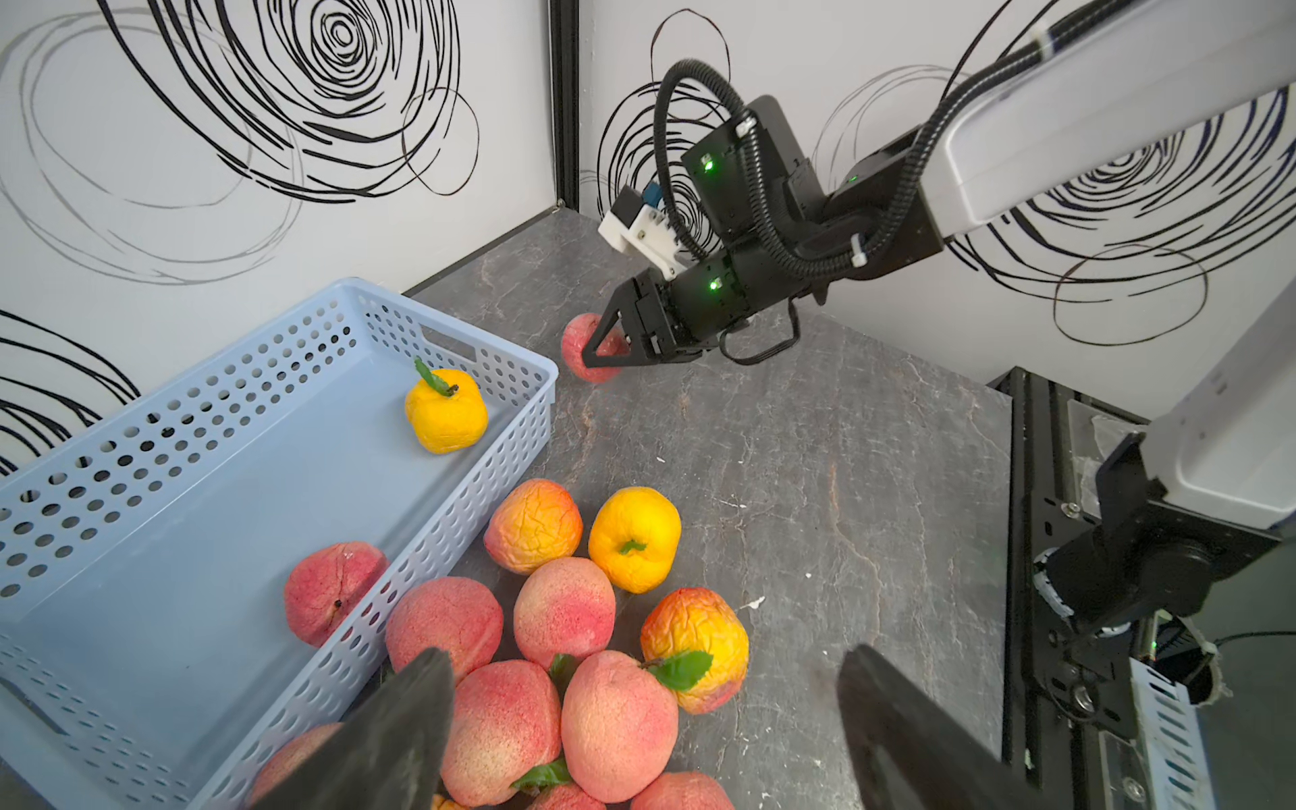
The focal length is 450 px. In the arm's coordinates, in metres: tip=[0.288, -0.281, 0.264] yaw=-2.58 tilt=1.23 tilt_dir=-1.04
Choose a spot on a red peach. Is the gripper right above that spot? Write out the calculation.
Red peach: pixel (330, 580)
Going straight down, the gripper lands at: (607, 790)
Offset right in the image ≈ -0.187 m
Offset up in the image ≈ 0.100 m
Image right, in the arm's axes = (cos(yaw), sin(yaw)) = (cos(-2.58), sin(-2.58)) = (-0.846, -0.533)
Image up, in the arm's axes = (-sin(yaw), cos(yaw)) = (0.533, -0.846)
Move = offset right · image right + offset up · image up = -0.187 · (-0.846, -0.533) + 0.100 · (0.533, -0.846) = (0.212, 0.015) m
Goal = tip + move = (0.288, -0.281) + (0.212, 0.015) = (0.500, -0.266) m
Distance to move = √(0.212² + 0.015²) = 0.213 m
Lined up (within 0.02 m)? 0.213 ≥ 0.02, so no
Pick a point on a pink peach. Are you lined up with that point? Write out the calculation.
Pink peach: pixel (447, 614)
Going straight down, the gripper lands at: (607, 790)
Offset right in the image ≈ -0.104 m
Offset up in the image ≈ 0.079 m
Image right, in the arm's axes = (cos(yaw), sin(yaw)) = (cos(-2.58), sin(-2.58)) = (-0.846, -0.533)
Image up, in the arm's axes = (-sin(yaw), cos(yaw)) = (0.533, -0.846)
Move = offset right · image right + offset up · image up = -0.104 · (-0.846, -0.533) + 0.079 · (0.533, -0.846) = (0.130, -0.011) m
Goal = tip + move = (0.288, -0.281) + (0.130, -0.011) = (0.418, -0.292) m
Distance to move = √(0.130² + (-0.011)²) = 0.130 m
Lined up (within 0.02 m)? 0.130 ≥ 0.02, so no
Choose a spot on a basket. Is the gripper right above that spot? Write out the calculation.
Basket: pixel (159, 679)
Going straight down, the gripper lands at: (607, 790)
Offset right in the image ≈ -0.296 m
Offset up in the image ≈ 0.056 m
Image right, in the arm's axes = (cos(yaw), sin(yaw)) = (cos(-2.58), sin(-2.58)) = (-0.846, -0.533)
Image up, in the arm's axes = (-sin(yaw), cos(yaw)) = (0.533, -0.846)
Move = offset right · image right + offset up · image up = -0.296 · (-0.846, -0.533) + 0.056 · (0.533, -0.846) = (0.280, 0.110) m
Goal = tip + move = (0.288, -0.281) + (0.280, 0.110) = (0.568, -0.171) m
Distance to move = √(0.280² + 0.110²) = 0.301 m
Lined up (within 0.02 m)? 0.301 ≥ 0.02, so no
